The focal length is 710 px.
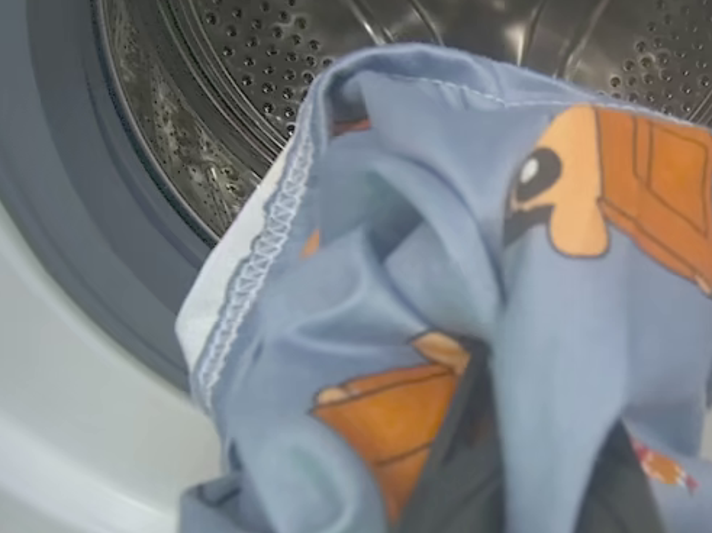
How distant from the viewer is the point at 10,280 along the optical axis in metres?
0.293

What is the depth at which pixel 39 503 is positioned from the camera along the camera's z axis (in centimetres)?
33.4

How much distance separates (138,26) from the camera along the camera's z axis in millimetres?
308

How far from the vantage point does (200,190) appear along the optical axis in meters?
0.340

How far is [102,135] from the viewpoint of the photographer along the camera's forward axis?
0.283 meters

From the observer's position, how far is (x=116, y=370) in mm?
311

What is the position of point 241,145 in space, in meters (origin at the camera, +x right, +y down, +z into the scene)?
(-0.053, -0.058, 0.366)

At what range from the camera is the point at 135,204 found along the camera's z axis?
0.983 ft

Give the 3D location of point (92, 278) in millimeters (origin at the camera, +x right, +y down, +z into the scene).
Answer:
(-93, 4, 292)

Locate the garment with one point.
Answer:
(493, 197)

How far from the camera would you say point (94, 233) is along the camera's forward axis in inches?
11.11
